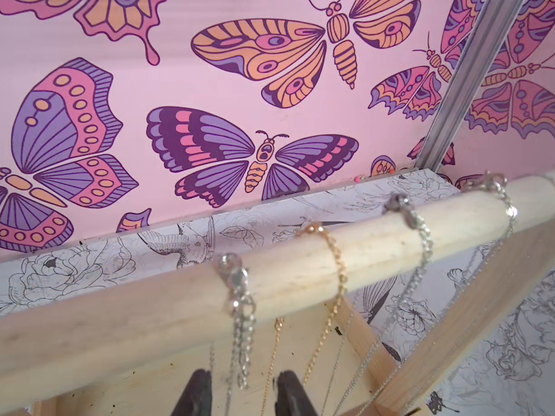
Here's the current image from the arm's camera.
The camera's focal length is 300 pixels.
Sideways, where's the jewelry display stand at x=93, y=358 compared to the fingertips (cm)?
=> Left 3.6 cm
